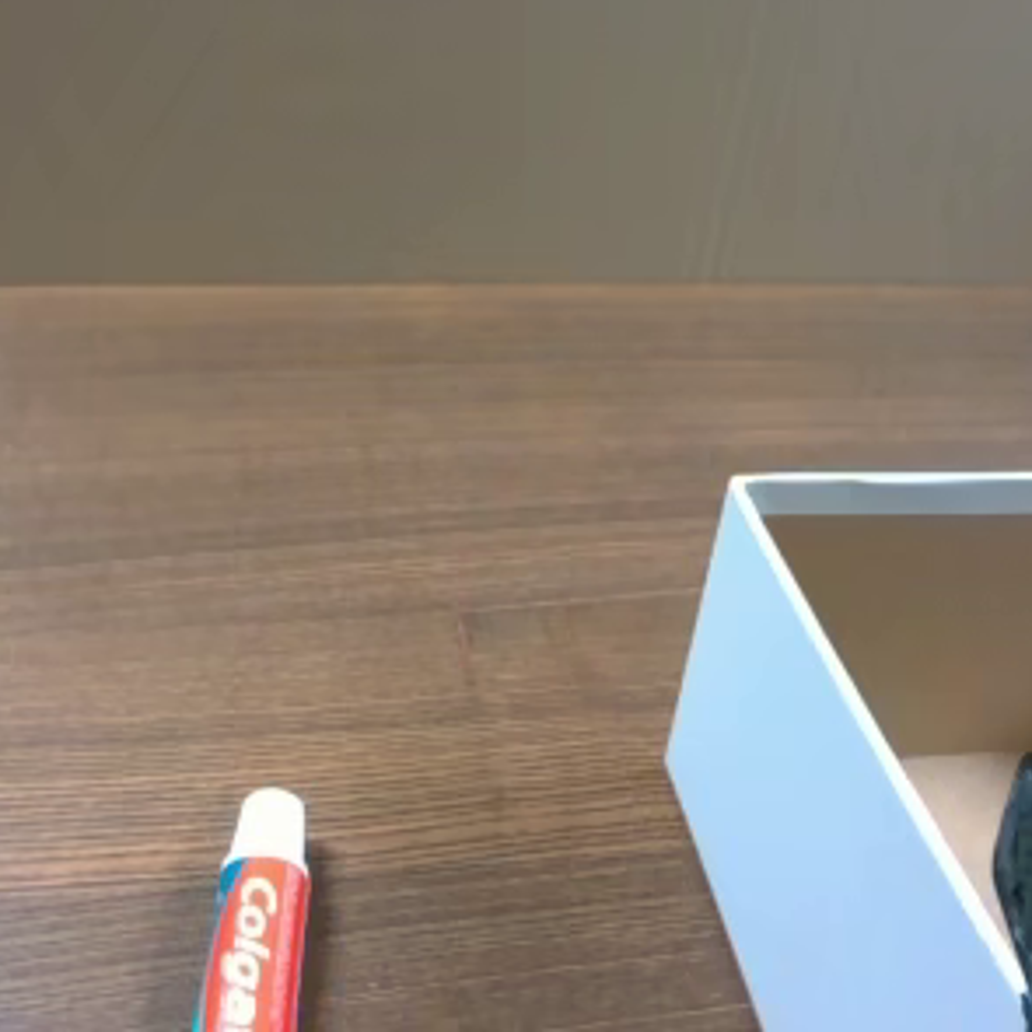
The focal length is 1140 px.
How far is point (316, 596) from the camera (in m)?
0.390
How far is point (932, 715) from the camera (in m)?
0.331
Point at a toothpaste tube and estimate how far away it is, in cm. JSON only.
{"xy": [267, 960], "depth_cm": 25.0}
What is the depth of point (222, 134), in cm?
56.9
